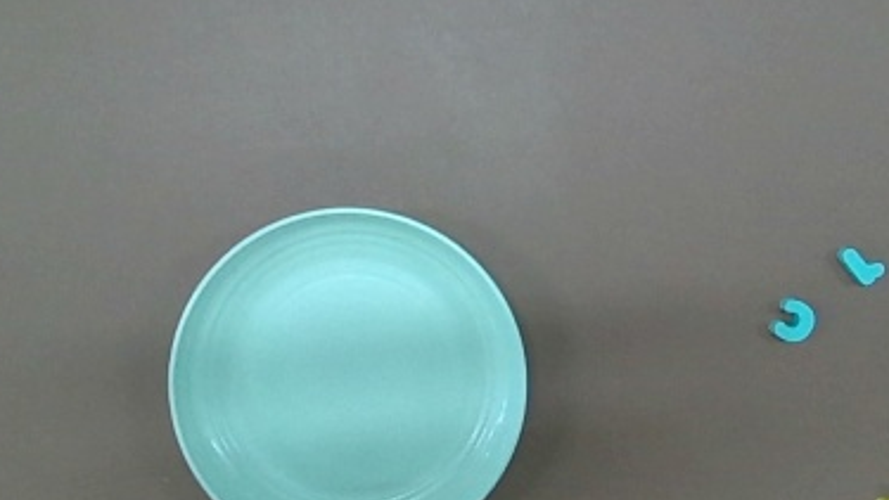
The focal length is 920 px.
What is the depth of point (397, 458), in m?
0.532
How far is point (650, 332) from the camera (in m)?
0.540
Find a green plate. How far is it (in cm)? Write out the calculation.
Location: (349, 359)
Edge pixels: (171, 383), (525, 383)
Size in pixels = 525 - 171 = 354 px
Physical size: about 19.7 cm
Depth = focal length * physical size / size in pixels = 920 * 19.7 / 354 = 51.2 cm
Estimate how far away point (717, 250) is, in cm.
53.9
